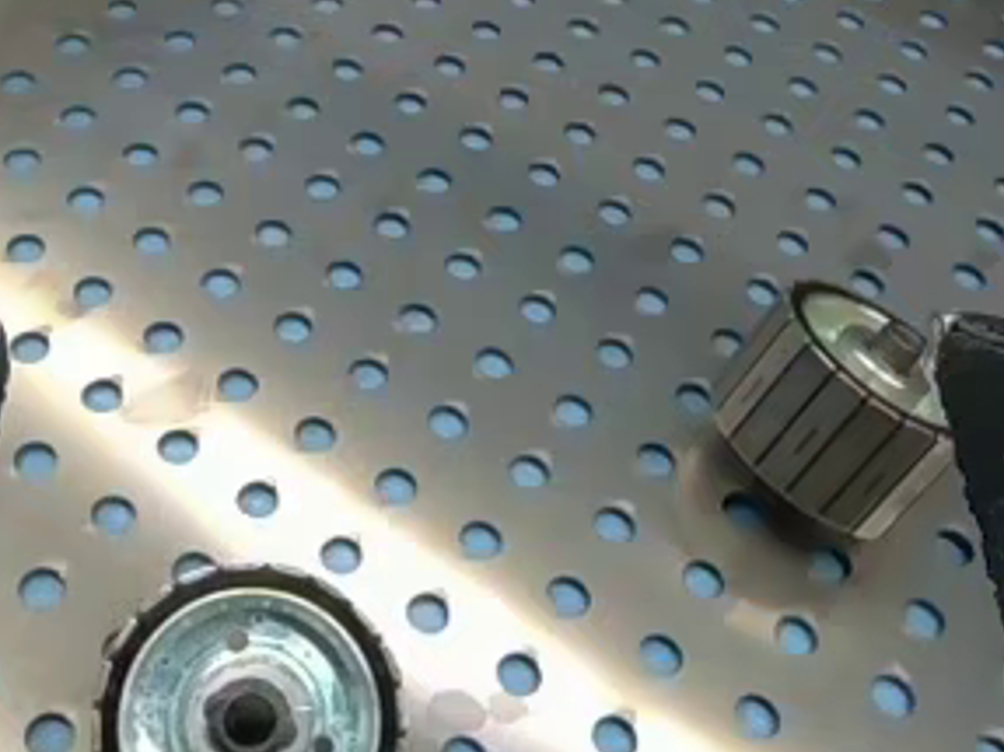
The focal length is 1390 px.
I'd like to know the width of the small ribbed metal roller seen at (827, 407).
(A) 8 millimetres
(B) 35 millimetres
(C) 16 millimetres
(D) 4 millimetres
B
Can you tell how far the small ribbed metal roller seen at (827, 407) is from the camera?
(A) 213 millimetres
(B) 422 millimetres
A
